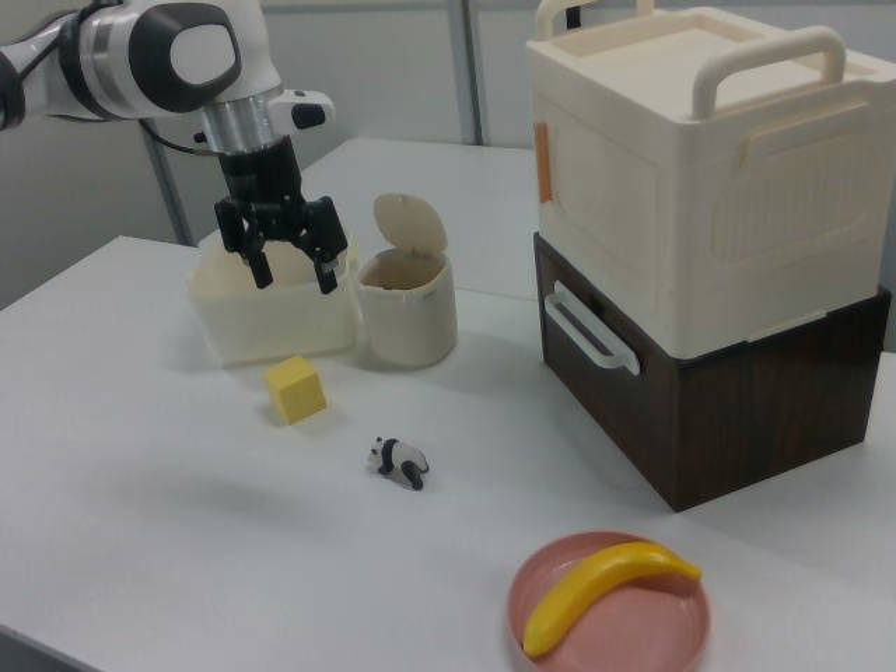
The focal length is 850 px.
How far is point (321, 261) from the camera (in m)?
0.879
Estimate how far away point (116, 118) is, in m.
0.772
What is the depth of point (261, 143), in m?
0.830
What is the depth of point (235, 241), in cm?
93.3
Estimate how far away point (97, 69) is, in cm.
71.4
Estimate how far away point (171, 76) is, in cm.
70.5
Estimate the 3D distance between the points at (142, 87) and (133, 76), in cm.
1.1
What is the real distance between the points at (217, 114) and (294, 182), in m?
0.101
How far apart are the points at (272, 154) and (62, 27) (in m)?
0.209
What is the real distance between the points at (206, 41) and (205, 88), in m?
0.039
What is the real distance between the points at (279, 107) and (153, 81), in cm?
13.8
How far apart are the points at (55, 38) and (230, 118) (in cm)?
15.9
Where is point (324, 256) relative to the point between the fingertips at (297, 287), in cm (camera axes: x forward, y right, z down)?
-5.4, 3.7, -2.9
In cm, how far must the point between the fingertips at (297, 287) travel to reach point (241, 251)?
7.2
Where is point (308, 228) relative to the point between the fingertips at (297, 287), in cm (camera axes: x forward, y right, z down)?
-3.7, 1.8, -6.0
